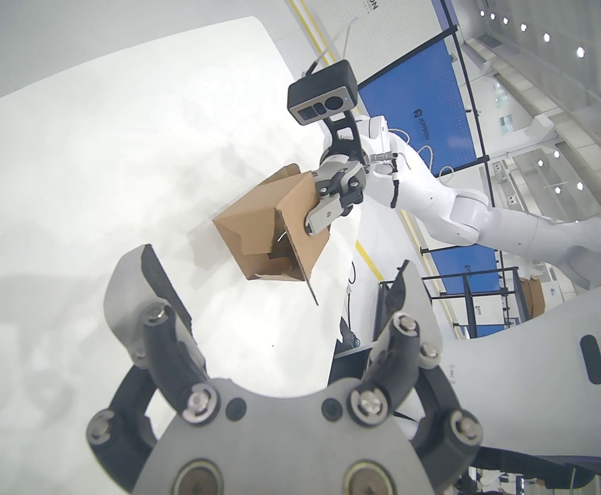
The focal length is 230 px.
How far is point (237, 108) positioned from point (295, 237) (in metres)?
0.317

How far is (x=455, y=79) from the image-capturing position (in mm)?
2066

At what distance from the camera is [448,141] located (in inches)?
97.84

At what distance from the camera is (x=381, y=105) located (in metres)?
2.499

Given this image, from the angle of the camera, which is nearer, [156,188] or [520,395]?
[156,188]

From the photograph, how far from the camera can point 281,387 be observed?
1.152ft

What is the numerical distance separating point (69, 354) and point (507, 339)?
0.640m

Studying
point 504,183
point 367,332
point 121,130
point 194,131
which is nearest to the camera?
point 121,130

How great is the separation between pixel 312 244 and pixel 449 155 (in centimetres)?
325.0

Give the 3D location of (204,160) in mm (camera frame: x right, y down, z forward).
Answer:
(-117, -128, 313)

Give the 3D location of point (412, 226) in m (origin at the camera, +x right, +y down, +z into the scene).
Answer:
(1.978, -0.395, 3.497)

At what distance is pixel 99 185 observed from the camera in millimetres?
212

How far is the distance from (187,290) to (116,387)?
0.111m

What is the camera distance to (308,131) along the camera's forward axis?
565 mm

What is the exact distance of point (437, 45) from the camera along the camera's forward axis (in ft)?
6.369

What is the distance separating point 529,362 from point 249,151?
0.589 meters

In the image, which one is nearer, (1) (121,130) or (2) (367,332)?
(1) (121,130)

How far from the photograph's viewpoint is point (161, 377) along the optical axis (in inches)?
2.49

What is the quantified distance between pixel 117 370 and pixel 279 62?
0.655 meters

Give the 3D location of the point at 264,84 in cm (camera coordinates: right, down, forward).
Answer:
(-4.7, -34.5, 45.3)

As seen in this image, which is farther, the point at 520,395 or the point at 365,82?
the point at 365,82

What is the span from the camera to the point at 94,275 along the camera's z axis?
0.197m

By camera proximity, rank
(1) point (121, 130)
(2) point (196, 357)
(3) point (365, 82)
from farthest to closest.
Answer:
(3) point (365, 82) → (1) point (121, 130) → (2) point (196, 357)
